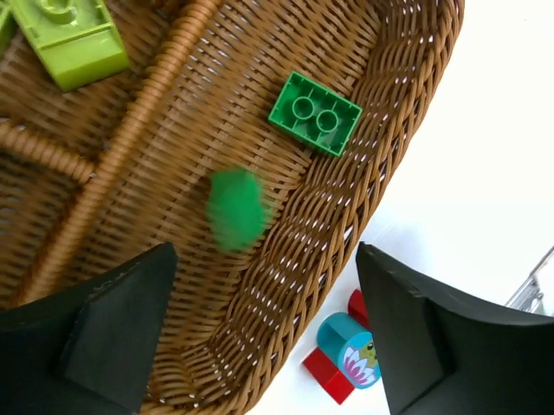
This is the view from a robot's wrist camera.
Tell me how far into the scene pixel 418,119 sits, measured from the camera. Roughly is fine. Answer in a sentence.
The distance from the camera to pixel 418,119 is 19 centimetres.

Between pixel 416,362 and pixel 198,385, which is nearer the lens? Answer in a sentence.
When pixel 198,385 and pixel 416,362 are compared by distance to the camera, the closer is pixel 416,362.

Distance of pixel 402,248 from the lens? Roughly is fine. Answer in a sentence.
The camera sees pixel 402,248 at a depth of 31 centimetres.

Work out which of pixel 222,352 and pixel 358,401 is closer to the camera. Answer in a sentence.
Comparing pixel 222,352 and pixel 358,401, the smaller distance from the camera belongs to pixel 222,352.

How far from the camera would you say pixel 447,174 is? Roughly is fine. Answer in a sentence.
The distance from the camera to pixel 447,174 is 31 centimetres.

